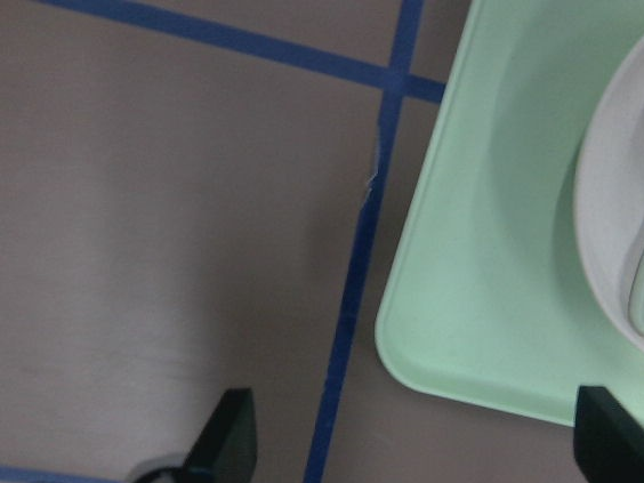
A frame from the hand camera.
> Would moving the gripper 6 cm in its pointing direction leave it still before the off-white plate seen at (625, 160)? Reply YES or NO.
YES
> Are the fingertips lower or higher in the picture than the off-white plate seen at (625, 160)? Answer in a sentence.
In the picture, the fingertips appear lower than the off-white plate seen at (625, 160).
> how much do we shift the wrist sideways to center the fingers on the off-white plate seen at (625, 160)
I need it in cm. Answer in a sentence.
The sideways correction needed to align the end effector with the off-white plate seen at (625, 160) is 10.1 cm to the right.
